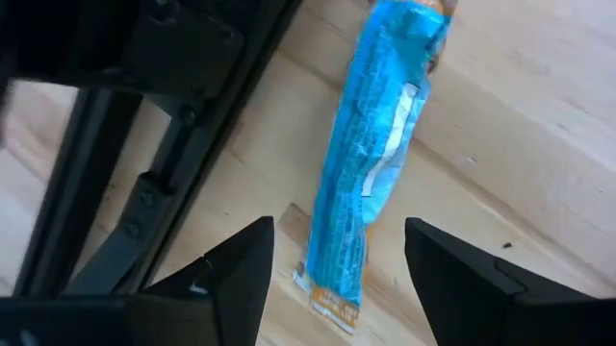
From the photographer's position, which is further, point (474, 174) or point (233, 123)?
point (233, 123)

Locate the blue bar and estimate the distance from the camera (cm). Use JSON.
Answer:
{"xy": [371, 164], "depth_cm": 11.3}

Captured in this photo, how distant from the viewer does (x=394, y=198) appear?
0.137 m

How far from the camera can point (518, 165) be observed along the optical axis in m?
0.120

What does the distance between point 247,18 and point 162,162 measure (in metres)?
0.075

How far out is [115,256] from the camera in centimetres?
15.2

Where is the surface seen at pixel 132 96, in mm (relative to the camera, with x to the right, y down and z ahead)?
(-94, -42, 163)

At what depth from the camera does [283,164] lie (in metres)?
0.151

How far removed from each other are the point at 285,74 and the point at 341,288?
96 millimetres

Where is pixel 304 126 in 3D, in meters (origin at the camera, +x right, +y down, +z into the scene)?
(-0.003, -0.023, 0.144)

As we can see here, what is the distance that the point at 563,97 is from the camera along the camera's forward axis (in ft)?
0.364

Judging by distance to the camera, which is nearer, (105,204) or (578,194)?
(578,194)

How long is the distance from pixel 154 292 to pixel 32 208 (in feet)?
0.758

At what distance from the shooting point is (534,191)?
12.0cm

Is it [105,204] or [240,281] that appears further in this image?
[105,204]

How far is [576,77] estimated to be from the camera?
0.109 m

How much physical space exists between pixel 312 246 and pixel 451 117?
76mm

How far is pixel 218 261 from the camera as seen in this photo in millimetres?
71
